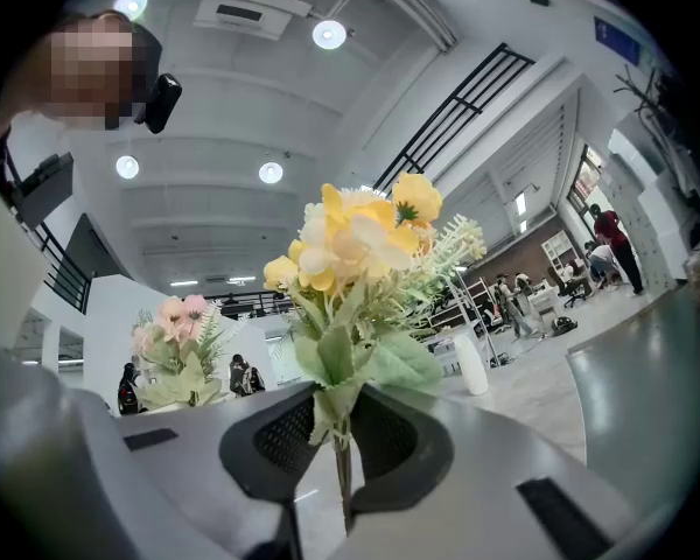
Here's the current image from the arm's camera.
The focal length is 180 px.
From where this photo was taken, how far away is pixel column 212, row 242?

4.78m

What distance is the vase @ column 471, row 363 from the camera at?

0.43m

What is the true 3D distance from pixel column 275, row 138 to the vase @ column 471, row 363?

4.92m

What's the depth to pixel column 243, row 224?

4.85m

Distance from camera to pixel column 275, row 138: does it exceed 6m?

nope

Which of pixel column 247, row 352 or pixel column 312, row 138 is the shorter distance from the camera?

pixel column 247, row 352

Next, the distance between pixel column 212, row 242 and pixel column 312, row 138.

4.32m

